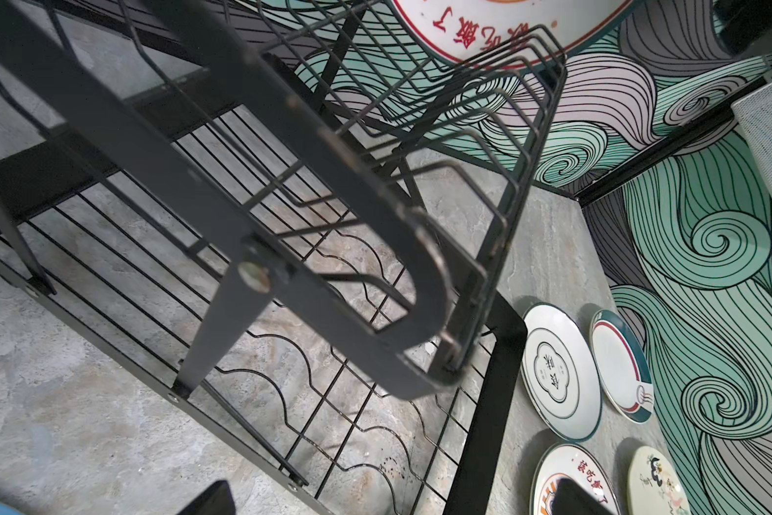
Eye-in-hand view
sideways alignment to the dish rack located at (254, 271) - 3.0 centimeters left.
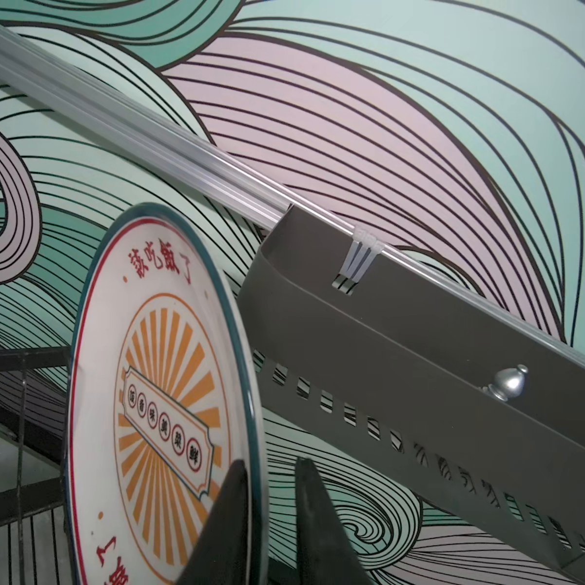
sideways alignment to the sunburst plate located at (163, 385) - 5.3 centimeters left.
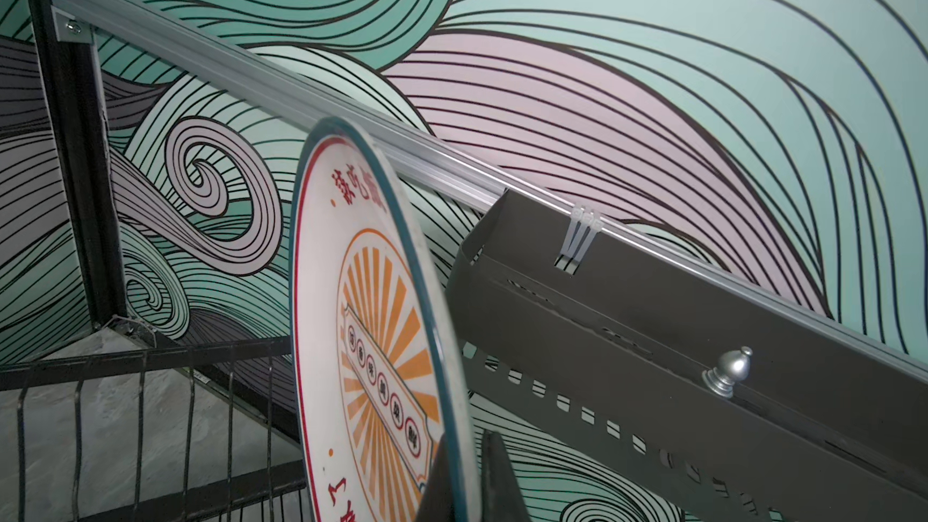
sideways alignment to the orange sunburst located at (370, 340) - 4.3 centimeters left.
